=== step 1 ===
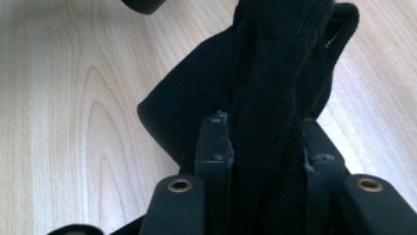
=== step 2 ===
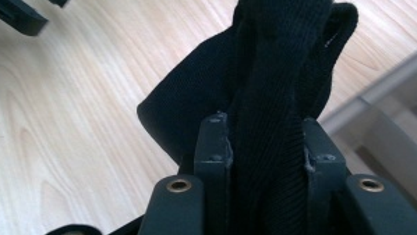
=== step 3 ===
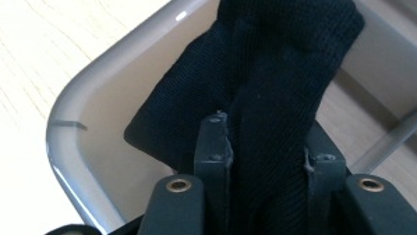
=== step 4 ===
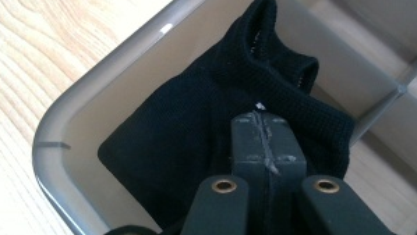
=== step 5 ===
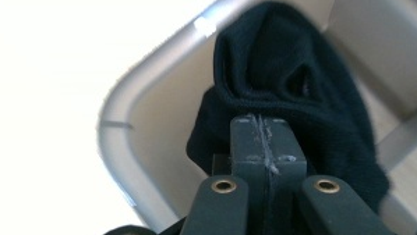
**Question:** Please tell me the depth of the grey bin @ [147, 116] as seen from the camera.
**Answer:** 10.4 cm

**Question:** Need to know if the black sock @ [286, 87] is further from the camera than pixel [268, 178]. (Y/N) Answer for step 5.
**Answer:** Y

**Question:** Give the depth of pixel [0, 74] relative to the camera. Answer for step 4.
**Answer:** 20.7 cm

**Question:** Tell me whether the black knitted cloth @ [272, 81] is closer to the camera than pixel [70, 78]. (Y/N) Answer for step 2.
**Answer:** Y

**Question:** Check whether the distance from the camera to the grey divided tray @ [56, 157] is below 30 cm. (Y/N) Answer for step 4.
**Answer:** Y

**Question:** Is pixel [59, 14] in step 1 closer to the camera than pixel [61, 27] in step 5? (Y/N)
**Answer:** N

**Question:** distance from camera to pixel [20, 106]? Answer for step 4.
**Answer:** 19.9 cm

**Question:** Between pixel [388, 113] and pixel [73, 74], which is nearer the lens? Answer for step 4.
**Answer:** Pixel [388, 113]

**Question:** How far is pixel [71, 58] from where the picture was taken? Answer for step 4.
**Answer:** 20.5 cm

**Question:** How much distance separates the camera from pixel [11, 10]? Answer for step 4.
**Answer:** 22.0 cm

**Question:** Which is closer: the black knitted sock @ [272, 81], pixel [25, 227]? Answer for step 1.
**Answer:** The black knitted sock @ [272, 81]

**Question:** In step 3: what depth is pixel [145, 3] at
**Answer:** 20.3 cm

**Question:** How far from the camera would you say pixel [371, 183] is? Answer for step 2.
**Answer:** 6.8 cm

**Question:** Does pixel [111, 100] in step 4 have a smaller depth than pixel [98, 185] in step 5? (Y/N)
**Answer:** Y

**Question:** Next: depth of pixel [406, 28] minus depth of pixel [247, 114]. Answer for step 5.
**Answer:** 2.8 cm

